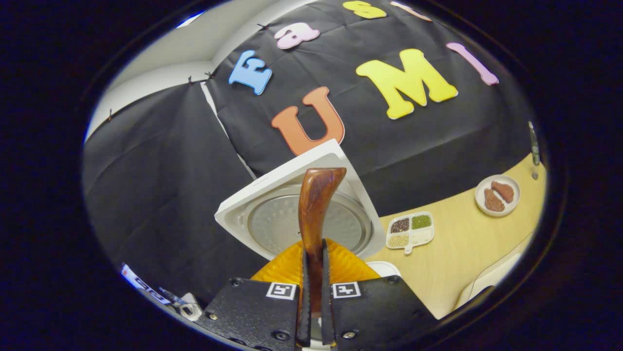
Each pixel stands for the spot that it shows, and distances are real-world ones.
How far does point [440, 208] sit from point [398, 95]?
0.497 m
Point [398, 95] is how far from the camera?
0.437 m
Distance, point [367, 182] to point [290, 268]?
0.585 m
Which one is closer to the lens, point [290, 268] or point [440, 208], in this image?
Point [290, 268]
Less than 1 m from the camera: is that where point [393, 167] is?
Yes
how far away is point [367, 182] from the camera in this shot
0.618 m
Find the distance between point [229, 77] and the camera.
0.592 m
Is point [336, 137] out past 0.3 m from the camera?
Yes
